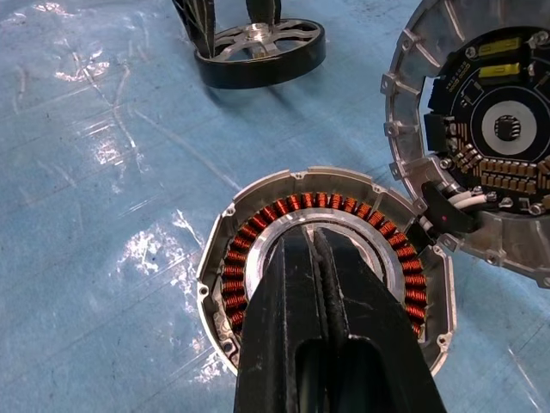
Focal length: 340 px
Prompt: How far are the surface at (352, 129) and the surface at (363, 251) from each other? Answer in a sentence.
Response: It comes to 102 millimetres.

Prompt: The surface at (384, 20) is how far from the camera? Tell me briefly.
Response: About 280 millimetres.

Prompt: Can you tell me which is farther away, the surface at (352, 129) or the surface at (363, 251)? Answer in a sentence.
Response: The surface at (352, 129) sits farther back.

Prompt: Can you tell how far the surface at (188, 187) is from the camera? Tell me briefly.
Response: Close to 185 millimetres.

Prompt: Nearer to camera: the surface at (417, 212), or the surface at (111, 118)? Answer in a sentence.
Response: The surface at (417, 212) is nearer.

